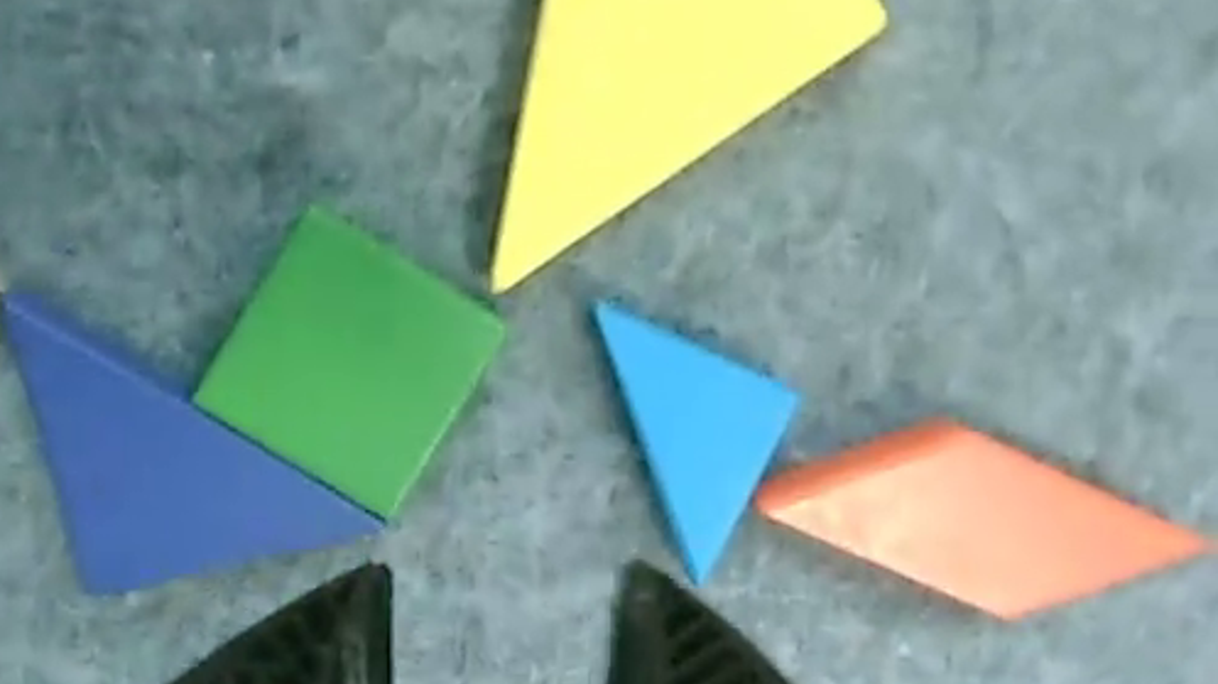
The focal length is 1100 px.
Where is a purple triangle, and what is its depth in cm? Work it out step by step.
Pixel: (170, 496)
Edges: (82, 576), (195, 407)
Size in the image = √((195 - 82)² + (576 - 407)²) = 203 px
Actual size ≈ 3.2 cm
Distance from the camera = focal length · actual size / size in the image = 1100 · 3.2 / 203 = 17.3 cm
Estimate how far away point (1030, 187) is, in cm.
17.3
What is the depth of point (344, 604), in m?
0.112
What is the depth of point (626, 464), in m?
0.180
